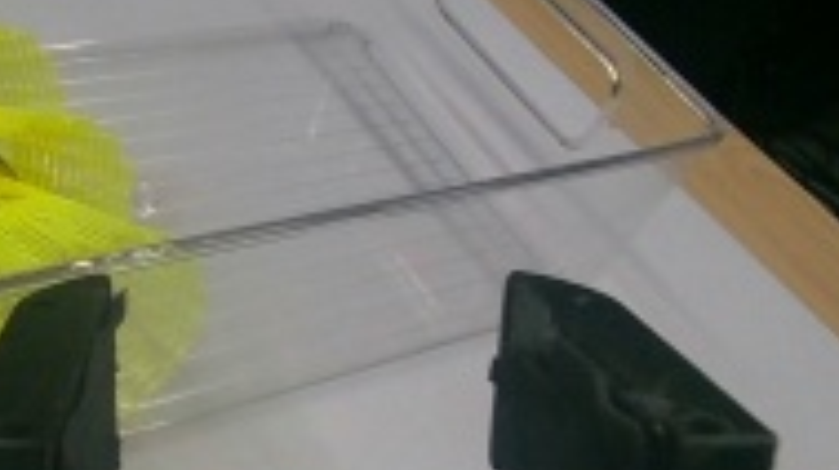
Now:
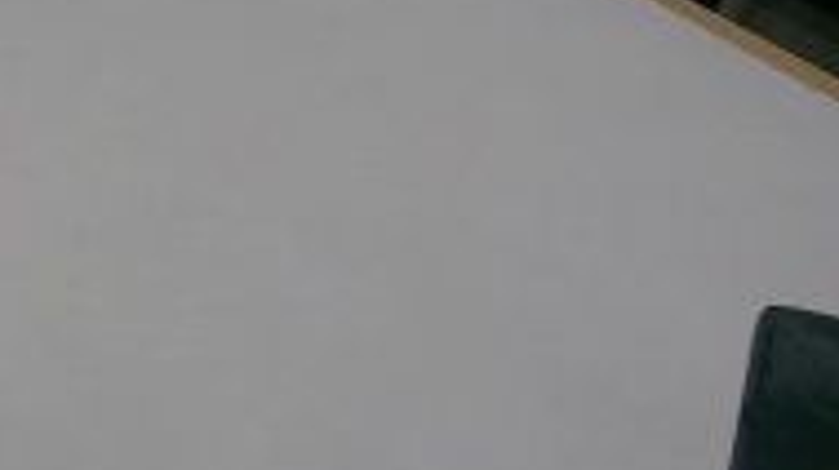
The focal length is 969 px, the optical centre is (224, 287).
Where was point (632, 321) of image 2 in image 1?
out of view
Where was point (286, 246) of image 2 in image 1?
out of view
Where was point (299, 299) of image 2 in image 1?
out of view
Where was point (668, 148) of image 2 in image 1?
out of view
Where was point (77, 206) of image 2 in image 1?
out of view
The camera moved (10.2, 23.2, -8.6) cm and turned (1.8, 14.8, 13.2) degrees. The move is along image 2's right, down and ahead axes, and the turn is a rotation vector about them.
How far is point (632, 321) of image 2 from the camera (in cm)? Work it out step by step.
Match in image 1: out of view, so can't triangulate
Estimated depth ≈ 22.7 cm
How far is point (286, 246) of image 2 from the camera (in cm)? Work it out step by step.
Match in image 1: out of view, so can't triangulate
Estimated depth ≈ 21.3 cm
